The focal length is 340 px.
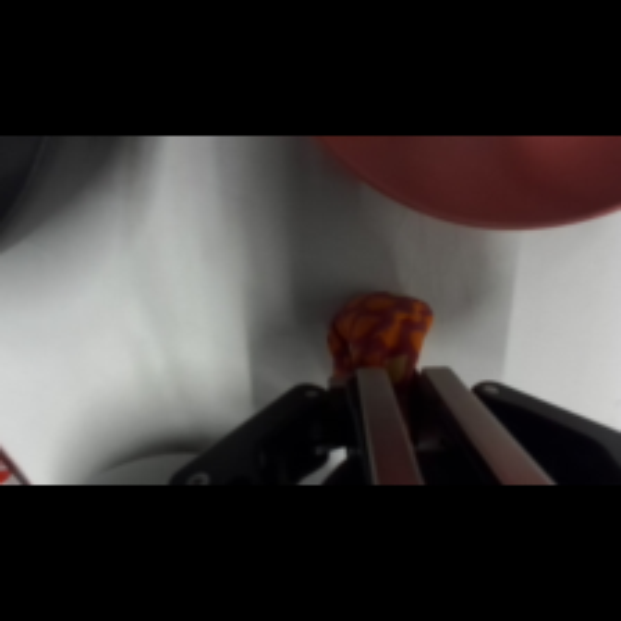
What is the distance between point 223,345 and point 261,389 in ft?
0.104

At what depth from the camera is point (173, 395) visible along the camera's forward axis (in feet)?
0.590

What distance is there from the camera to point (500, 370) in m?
0.180

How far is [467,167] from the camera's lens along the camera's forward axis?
0.136 meters

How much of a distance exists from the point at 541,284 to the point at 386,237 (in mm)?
83

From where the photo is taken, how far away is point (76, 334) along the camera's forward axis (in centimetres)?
17.0

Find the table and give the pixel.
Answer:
(209, 320)

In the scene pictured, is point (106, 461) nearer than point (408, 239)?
No

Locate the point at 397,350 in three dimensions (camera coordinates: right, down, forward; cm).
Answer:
(3.3, 1.4, 12.8)

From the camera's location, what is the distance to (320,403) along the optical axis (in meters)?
0.105

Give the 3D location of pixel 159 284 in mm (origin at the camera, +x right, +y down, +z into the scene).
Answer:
(-74, -15, 164)

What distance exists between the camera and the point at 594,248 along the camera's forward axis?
16.3 cm

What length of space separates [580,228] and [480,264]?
0.049m

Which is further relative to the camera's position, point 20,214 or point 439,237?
point 439,237

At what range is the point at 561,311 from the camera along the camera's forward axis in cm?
17.1

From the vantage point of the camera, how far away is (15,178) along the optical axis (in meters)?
0.148

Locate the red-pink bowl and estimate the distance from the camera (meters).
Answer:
(486, 173), 0.133 meters

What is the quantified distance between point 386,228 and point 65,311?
0.535 feet

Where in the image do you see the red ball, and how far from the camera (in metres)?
[378,334], 0.131 metres

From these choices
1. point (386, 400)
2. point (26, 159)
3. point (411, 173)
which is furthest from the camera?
point (26, 159)
